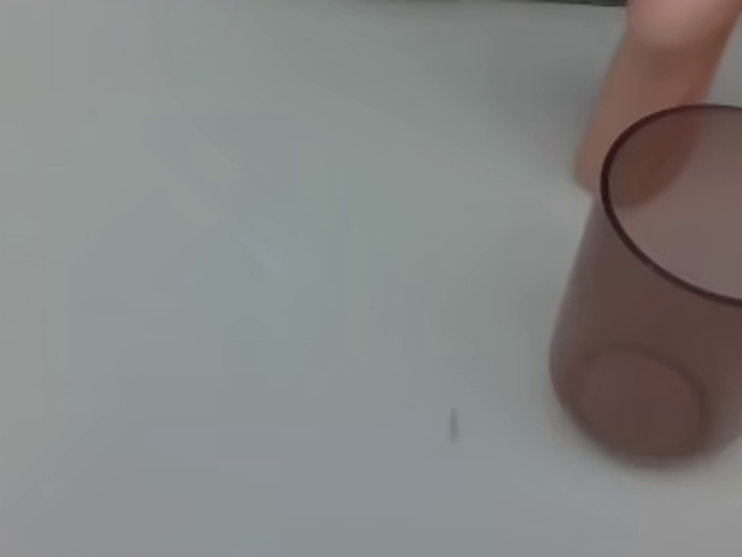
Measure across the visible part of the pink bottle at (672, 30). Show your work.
Real size ≈ 3.4 cm
Opposite edges: (627, 10), (723, 53)
Apparent size = √((723 - 627)² + (53 - 10)²) = 105 px
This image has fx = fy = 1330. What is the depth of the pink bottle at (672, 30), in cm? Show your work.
Distance from the camera = focal length · real size / apparent size = 1330 · 3.4 / 105 = 43.1 cm
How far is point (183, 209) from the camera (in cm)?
46.0
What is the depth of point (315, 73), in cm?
50.1
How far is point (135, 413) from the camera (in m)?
0.413
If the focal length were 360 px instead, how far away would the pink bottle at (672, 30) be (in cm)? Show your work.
Distance from the camera = focal length · real size / apparent size = 360 · 3.4 / 105 = 11.7 cm
